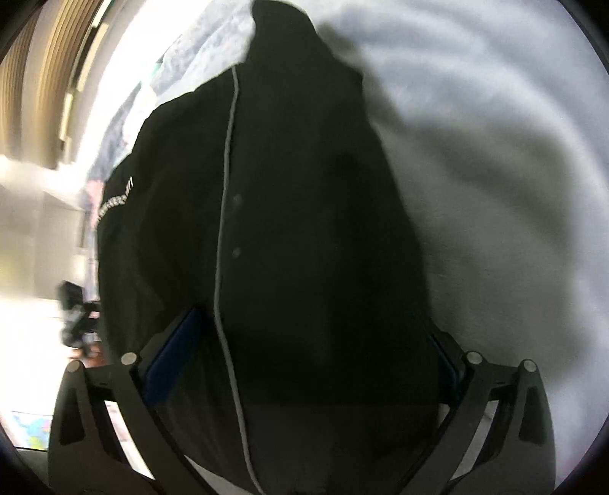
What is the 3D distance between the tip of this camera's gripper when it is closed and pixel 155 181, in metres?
0.141

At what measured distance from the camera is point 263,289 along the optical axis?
0.104 m

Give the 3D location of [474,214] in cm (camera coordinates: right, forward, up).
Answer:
(7.3, 7.8, 1.3)

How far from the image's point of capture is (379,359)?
80mm

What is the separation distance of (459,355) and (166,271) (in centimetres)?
15.7

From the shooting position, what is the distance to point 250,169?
0.403ft

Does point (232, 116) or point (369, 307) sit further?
point (232, 116)

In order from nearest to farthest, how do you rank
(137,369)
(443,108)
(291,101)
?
1. (137,369)
2. (443,108)
3. (291,101)

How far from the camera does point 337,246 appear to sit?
10.0 cm

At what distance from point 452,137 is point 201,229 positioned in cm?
14.0

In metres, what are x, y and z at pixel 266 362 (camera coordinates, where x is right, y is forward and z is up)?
(-0.015, 0.094, -0.052)

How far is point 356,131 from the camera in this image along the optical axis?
0.359 feet

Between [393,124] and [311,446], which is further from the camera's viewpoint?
[393,124]

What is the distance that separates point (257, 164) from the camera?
122 mm

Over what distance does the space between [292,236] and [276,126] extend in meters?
0.068

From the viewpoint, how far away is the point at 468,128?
0.250 ft

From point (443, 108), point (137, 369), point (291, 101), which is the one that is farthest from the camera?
point (291, 101)

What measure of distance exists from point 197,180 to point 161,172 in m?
0.043

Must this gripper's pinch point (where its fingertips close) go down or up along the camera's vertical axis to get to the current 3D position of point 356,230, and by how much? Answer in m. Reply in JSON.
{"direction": "up", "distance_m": 0.043}

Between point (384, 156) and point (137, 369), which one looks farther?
point (384, 156)

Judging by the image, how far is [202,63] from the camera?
24.8 centimetres

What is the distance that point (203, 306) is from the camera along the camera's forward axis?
0.114 meters

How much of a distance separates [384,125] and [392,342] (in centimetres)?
10.3

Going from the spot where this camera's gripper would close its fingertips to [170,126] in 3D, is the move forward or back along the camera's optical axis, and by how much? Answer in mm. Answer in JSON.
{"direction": "forward", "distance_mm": 29}

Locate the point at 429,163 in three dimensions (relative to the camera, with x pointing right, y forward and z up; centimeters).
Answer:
(5.9, 9.1, 3.7)

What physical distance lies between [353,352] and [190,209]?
0.121m

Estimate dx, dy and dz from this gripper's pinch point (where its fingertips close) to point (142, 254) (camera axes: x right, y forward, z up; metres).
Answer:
(-0.110, 0.005, 0.030)
